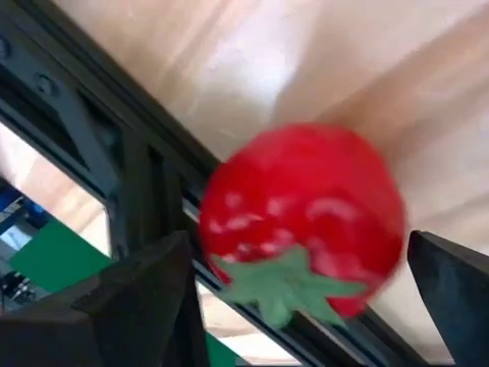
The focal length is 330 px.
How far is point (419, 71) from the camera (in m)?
0.11
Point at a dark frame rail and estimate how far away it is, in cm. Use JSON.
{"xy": [106, 153], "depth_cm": 13.2}
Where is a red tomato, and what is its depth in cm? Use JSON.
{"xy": [299, 218], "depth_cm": 8.8}
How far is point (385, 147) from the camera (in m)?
0.13
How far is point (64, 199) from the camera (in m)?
0.26
